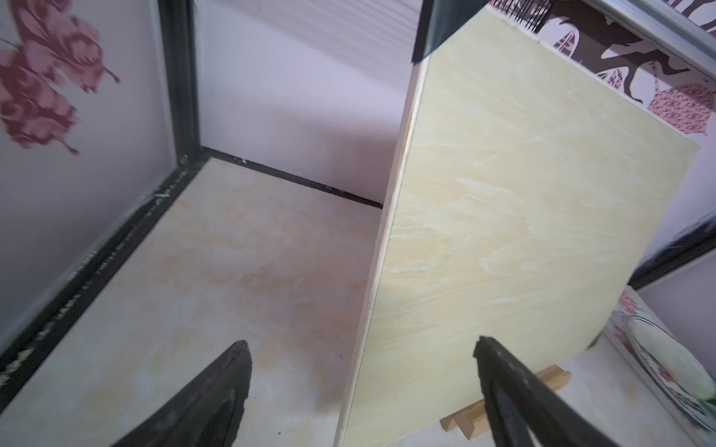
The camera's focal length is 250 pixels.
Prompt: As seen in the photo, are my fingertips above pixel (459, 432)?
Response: yes

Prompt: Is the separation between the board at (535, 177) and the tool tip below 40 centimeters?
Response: yes

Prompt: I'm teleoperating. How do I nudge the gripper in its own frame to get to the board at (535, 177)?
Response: 12.6 centimeters to the right, 2.9 centimeters up, 10.9 centimeters forward

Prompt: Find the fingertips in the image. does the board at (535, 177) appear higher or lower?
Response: higher

